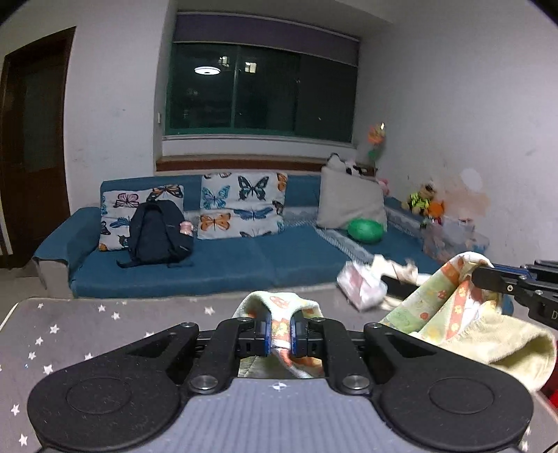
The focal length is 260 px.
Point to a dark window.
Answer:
[262, 93]

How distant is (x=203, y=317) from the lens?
1.700 ft

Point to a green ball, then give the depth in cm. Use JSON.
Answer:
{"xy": [364, 230], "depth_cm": 153.8}

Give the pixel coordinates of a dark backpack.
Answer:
(157, 231)

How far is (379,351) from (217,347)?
0.177ft

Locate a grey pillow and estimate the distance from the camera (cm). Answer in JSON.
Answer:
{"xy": [350, 202], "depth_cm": 167.4}

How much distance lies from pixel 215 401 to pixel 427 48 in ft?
8.231

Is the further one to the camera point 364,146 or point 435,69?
point 364,146

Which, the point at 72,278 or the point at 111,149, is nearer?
the point at 72,278

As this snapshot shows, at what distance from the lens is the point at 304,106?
2.600 metres

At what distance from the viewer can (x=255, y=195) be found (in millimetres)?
1516

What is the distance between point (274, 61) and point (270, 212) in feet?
6.408

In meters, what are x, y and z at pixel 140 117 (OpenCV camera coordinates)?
(-1.043, -0.949, 1.559)

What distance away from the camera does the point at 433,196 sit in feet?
5.713

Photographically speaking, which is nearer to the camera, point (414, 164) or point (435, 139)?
point (435, 139)

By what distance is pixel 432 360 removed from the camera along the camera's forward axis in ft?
0.204

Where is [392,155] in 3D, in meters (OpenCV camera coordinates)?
(1.022, -0.820, 2.108)

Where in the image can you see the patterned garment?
(450,313)

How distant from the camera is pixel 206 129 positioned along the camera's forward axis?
2.398m

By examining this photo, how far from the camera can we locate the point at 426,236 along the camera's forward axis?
59.41 inches

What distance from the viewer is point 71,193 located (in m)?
1.534

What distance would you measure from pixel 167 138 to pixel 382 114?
2.076 metres
